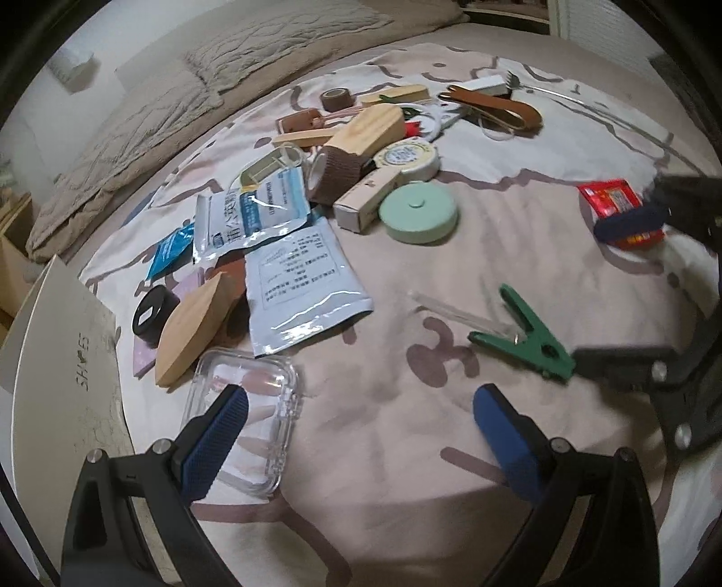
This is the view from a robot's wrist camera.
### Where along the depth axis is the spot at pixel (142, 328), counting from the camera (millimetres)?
That's 156 millimetres.

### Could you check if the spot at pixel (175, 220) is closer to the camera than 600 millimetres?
Yes

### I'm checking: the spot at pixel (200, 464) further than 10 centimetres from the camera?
No

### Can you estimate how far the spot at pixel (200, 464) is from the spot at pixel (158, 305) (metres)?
0.144 metres

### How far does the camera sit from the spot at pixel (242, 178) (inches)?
8.7 inches or so.

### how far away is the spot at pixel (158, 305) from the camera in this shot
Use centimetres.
Around 16.1 centimetres.

